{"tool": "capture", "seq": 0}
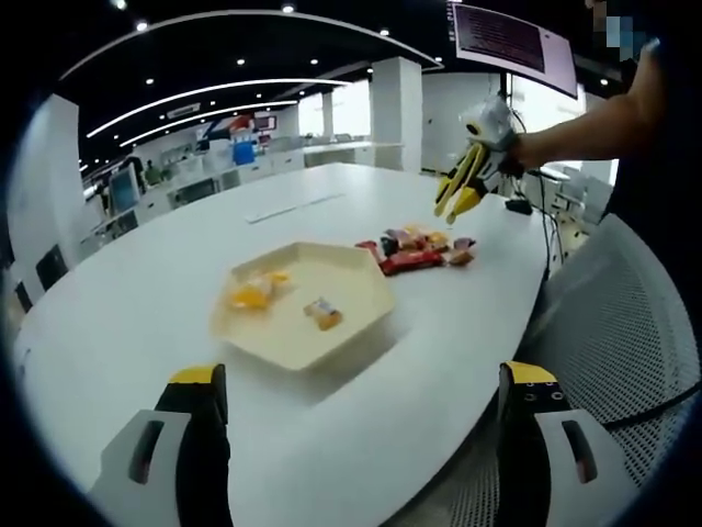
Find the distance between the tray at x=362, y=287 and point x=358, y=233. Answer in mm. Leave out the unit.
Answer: 174
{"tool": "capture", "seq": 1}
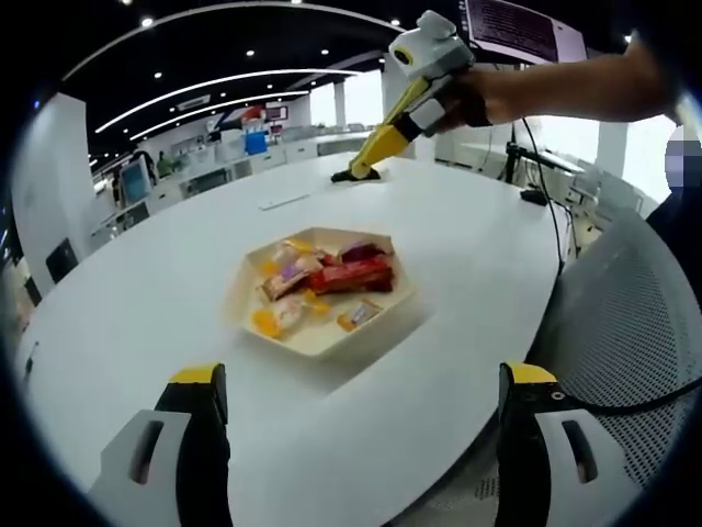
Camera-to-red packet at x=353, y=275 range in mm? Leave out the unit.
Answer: 247
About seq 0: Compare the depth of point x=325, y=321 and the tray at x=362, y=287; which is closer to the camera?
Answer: point x=325, y=321
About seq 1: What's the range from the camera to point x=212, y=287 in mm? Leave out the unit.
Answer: 292
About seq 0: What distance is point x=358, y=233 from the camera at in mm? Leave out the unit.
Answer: 442
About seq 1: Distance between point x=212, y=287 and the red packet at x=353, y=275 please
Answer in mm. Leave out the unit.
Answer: 218
